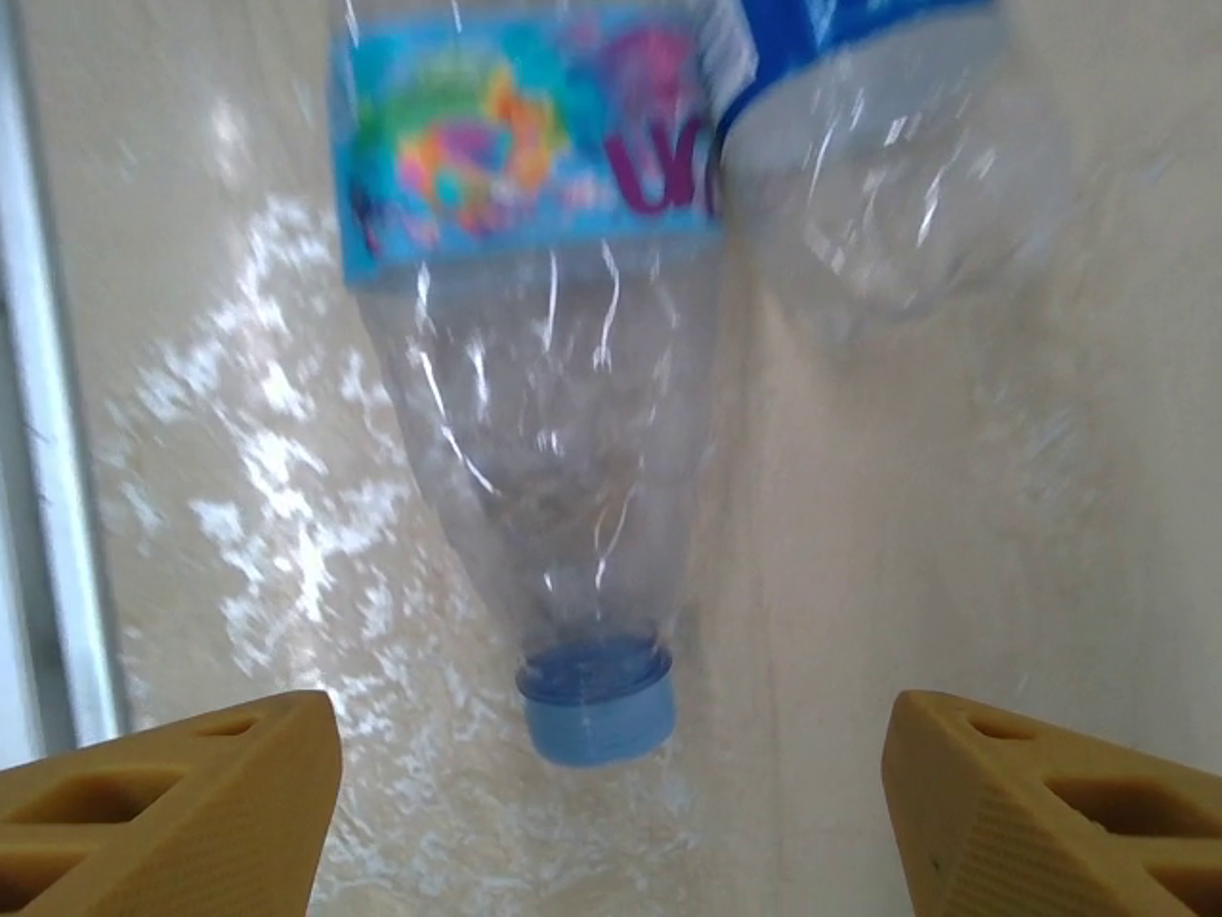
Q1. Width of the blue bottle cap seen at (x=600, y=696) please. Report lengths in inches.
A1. 1.2 inches or so.

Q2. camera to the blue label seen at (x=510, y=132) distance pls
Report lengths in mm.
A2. Maybe 124 millimeters.

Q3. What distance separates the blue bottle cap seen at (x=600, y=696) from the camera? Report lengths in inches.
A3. 5.8 inches or so.

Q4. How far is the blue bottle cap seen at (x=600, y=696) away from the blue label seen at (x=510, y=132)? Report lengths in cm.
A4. I'd say 10.4 centimeters.

